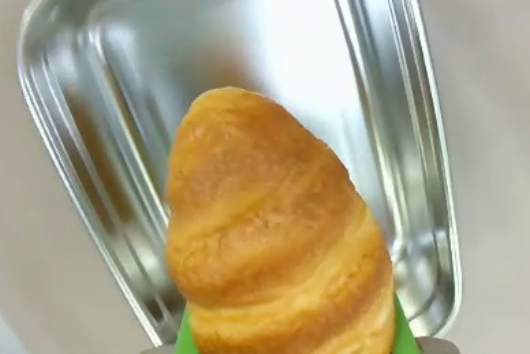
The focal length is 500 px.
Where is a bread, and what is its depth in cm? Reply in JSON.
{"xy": [276, 256], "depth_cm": 9.8}
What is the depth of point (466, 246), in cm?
25.1
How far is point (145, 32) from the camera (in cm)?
19.3
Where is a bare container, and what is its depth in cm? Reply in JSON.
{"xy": [112, 51], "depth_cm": 19.4}
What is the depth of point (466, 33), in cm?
20.2
